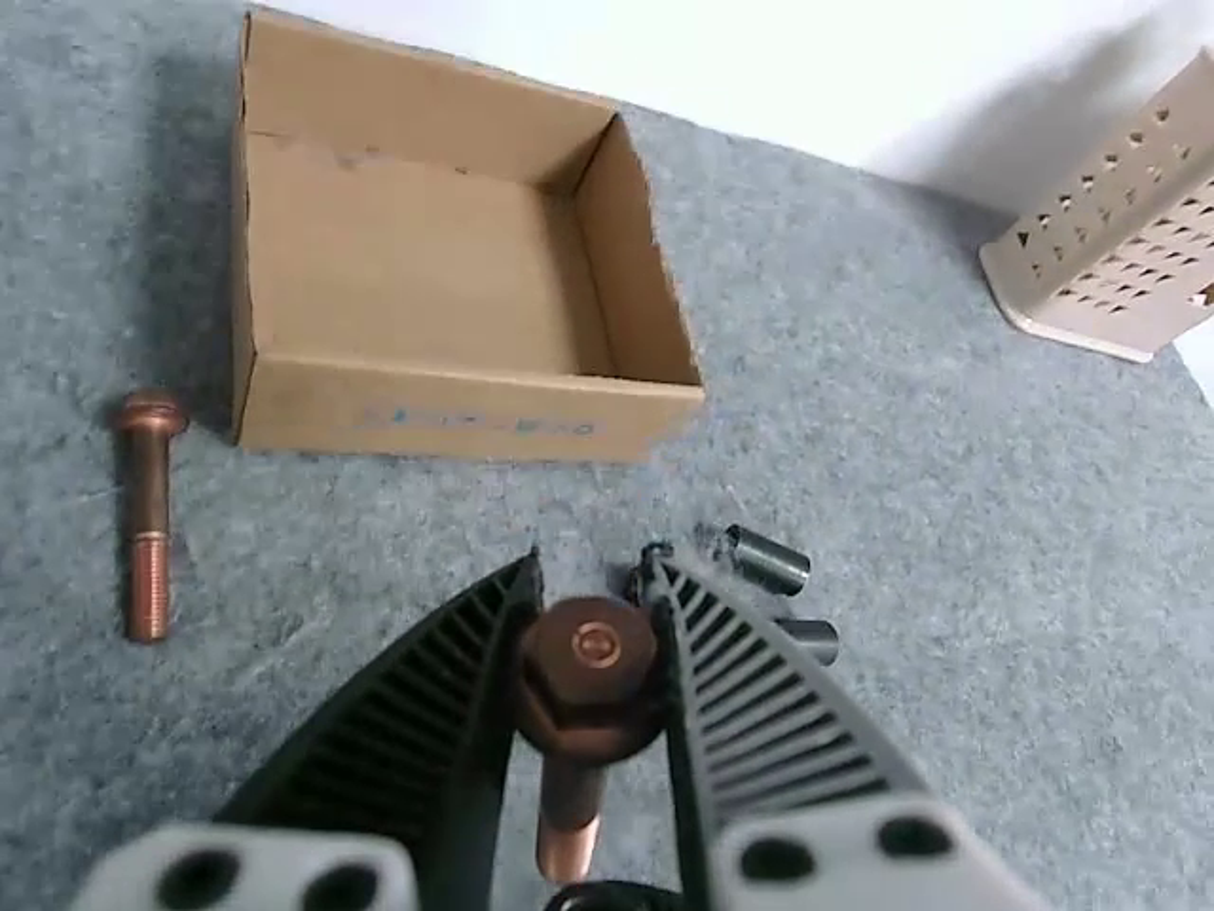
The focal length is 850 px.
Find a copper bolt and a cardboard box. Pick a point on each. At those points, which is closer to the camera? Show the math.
Copper bolt: pixel (154, 418), depth ≈ 25.6 cm
Cardboard box: pixel (452, 285), depth ≈ 35.1 cm
Compare the depths: 25.6 < 35.1
Answer: copper bolt
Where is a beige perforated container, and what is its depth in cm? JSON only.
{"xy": [1106, 270], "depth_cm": 49.8}
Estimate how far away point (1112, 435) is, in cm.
52.8
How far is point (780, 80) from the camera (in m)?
0.486
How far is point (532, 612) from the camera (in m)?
0.120
